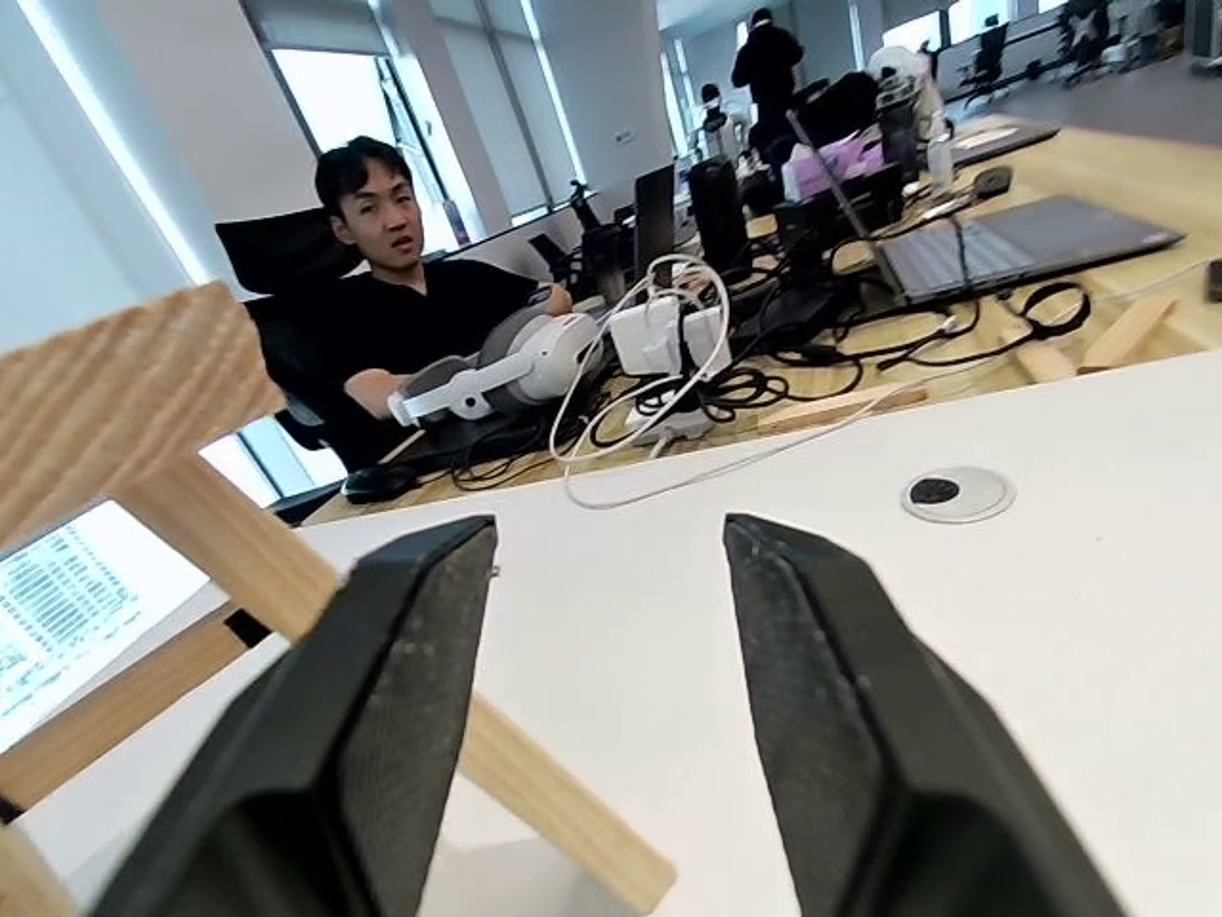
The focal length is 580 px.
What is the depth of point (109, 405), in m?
0.094
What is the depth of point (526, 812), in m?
0.154
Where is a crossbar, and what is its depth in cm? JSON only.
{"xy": [107, 703], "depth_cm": 14.1}
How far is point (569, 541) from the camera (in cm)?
43.1
